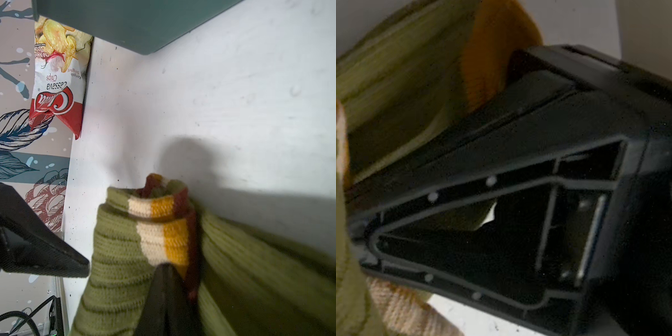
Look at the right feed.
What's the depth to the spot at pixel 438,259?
12.6 cm

